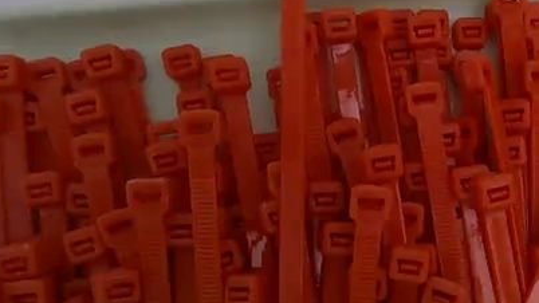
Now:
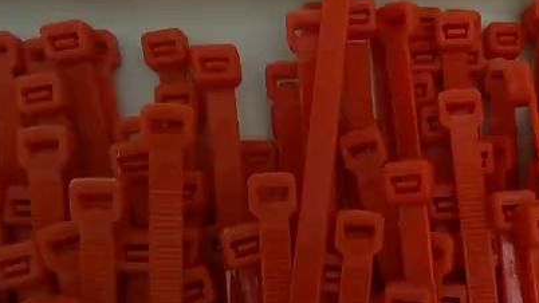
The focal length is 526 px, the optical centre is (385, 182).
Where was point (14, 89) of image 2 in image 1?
[64, 105]
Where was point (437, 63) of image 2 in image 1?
[412, 59]
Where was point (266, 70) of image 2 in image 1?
[267, 74]
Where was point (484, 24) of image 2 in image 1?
[452, 21]
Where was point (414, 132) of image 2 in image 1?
[393, 120]
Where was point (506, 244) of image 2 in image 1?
[467, 210]
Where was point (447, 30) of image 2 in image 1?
[417, 30]
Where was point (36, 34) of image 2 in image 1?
[77, 57]
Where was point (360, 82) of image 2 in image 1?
[346, 80]
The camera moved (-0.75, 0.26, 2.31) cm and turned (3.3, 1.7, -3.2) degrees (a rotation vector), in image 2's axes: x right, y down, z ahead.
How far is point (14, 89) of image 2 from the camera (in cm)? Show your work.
Match in image 1: (64, 105)
Lens distortion: too large to triangulate
Depth ≈ 10.7 cm
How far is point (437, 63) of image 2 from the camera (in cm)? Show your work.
Match in image 1: (412, 59)
Lens distortion: small
Corrected for the turn = (412, 59) rotated by (-3.3, -1.7, 3.2) degrees = (402, 92)
Shift in x = 402 − 437 = -35 px
Pixels from centre = 402 − 385 = 17 px
Depth = (focal length × move right − pixels from centre × move ahead) / shift = (526 × (-0.75) − 17 × 2.31) / (-35) = (-394.5 − 39.27) / (-35) = -433.77 / (-35) = 12.4 cm
